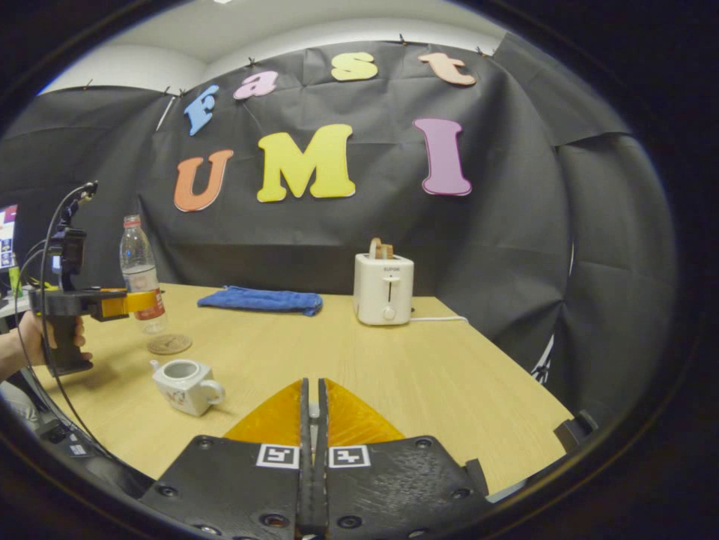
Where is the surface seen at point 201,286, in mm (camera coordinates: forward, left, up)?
(791, 620, -74)

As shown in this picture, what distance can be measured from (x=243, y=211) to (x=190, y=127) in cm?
69.9

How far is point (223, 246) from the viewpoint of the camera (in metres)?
0.775

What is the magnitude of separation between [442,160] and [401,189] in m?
0.167

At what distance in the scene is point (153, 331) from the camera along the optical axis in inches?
10.90

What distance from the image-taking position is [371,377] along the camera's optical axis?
0.312 metres

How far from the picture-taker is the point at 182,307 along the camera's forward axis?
535mm

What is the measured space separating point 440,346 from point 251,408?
34.3 centimetres

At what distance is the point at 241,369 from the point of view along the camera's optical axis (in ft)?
0.985

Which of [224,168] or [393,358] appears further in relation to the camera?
[224,168]

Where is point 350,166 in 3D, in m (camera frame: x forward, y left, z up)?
(0.692, 0.015, 0.368)

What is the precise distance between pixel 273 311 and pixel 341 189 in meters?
0.461

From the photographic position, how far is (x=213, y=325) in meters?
0.449

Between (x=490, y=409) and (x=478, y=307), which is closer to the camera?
(x=490, y=409)

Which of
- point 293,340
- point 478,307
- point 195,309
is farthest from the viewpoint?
point 478,307

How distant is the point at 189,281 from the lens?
818 millimetres

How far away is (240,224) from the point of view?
30.21 inches
